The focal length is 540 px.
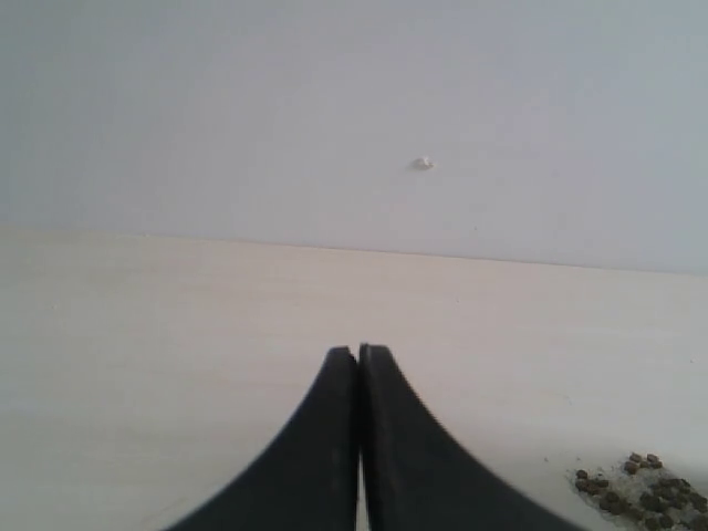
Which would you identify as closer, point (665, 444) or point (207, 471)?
point (207, 471)

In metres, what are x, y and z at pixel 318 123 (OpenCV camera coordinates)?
(-0.039, -0.136, 0.631)

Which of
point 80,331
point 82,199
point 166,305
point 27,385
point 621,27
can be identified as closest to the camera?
point 27,385

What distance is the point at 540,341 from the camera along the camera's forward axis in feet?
1.75

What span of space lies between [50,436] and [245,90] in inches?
15.60

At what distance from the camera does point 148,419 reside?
387 mm

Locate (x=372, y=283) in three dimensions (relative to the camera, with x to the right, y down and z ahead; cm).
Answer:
(2.3, 4.8, 61.3)

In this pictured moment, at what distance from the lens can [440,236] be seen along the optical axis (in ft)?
2.29

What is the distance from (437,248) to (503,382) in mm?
261

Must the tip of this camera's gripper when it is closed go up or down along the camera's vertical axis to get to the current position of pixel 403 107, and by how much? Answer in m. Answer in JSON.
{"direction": "up", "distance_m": 0.185}

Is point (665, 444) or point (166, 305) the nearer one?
point (665, 444)

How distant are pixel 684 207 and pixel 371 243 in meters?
0.40

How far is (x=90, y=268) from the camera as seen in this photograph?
589 millimetres

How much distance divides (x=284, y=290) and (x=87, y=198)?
0.915 feet

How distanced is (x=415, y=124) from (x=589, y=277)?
0.957ft

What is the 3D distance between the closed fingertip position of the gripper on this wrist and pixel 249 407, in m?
0.31

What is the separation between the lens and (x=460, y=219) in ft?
2.26

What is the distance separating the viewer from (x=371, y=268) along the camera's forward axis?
652 millimetres

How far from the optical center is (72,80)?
603 millimetres

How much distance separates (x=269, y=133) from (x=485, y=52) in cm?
25.8

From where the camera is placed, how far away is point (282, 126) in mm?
632

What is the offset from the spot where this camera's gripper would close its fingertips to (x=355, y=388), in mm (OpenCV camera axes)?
(-1, -6, -24)

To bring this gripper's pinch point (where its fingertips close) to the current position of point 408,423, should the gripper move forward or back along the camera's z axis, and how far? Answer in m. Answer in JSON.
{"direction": "back", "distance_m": 0.036}

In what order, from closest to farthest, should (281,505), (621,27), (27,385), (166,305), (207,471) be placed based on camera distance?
1. (281,505)
2. (207,471)
3. (27,385)
4. (166,305)
5. (621,27)

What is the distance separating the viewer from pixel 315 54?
599mm

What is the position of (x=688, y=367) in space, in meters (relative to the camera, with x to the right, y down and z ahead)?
(0.316, 0.119, 0.516)
